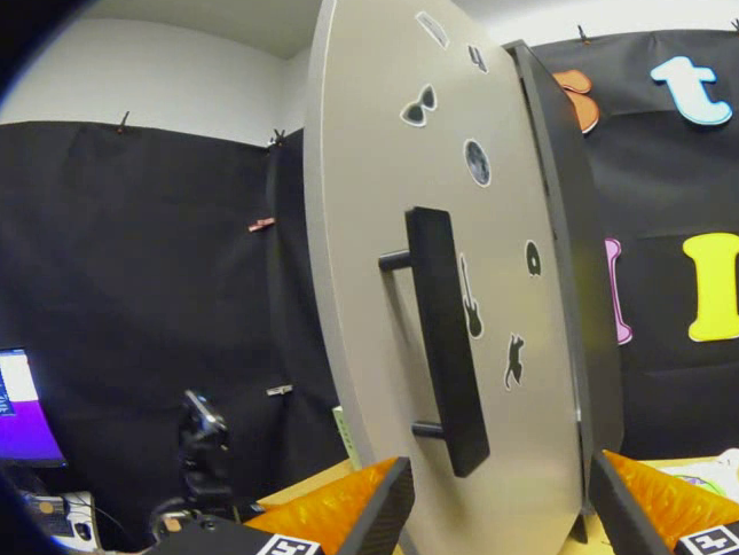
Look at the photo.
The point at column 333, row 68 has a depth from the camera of 16.8 centimeters.
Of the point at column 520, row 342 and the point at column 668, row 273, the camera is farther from the point at column 668, row 273.
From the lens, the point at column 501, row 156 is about 32.3 centimeters away.
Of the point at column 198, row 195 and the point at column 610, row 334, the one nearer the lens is the point at column 610, row 334.
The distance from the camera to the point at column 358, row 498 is 11.1 centimeters.
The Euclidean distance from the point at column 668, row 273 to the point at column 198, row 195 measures 177.7 centimeters.
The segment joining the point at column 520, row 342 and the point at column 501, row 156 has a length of 20.3 centimeters.
